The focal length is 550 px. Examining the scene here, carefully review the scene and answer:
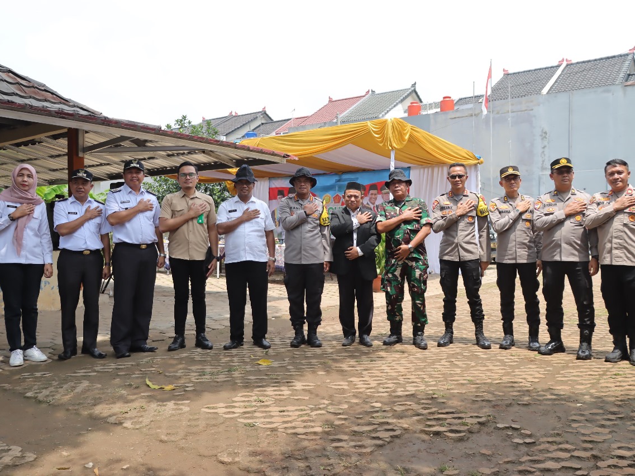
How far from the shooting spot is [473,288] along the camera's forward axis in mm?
5086

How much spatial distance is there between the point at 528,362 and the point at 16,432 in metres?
3.75

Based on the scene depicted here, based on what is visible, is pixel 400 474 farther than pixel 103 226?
No

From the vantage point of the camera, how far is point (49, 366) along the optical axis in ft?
14.5

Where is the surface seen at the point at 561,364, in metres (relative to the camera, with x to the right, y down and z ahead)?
(1.99, 1.03, 4.48)

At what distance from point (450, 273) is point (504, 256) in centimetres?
51

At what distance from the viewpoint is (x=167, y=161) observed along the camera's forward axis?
353 inches

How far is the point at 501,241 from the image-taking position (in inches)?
199

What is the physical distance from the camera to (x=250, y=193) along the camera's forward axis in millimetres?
5182

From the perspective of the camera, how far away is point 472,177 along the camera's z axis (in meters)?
11.7

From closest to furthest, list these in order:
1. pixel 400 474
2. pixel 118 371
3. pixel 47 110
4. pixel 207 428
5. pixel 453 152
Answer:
1. pixel 400 474
2. pixel 207 428
3. pixel 118 371
4. pixel 47 110
5. pixel 453 152

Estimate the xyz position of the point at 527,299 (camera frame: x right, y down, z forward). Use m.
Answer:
(1.94, 0.57, 5.07)

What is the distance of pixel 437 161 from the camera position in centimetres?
1129

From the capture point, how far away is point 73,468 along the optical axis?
254 cm

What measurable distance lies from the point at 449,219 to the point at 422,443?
8.68 ft

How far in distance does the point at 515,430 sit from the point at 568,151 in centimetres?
1899

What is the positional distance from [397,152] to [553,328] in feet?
21.9

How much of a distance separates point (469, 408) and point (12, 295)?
3.65 meters

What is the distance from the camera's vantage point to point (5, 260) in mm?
4394

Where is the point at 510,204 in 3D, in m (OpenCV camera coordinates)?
(1.79, -0.31, 5.09)

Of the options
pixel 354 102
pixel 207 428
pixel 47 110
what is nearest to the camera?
pixel 207 428

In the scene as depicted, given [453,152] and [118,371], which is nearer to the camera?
[118,371]

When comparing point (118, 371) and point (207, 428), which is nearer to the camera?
point (207, 428)
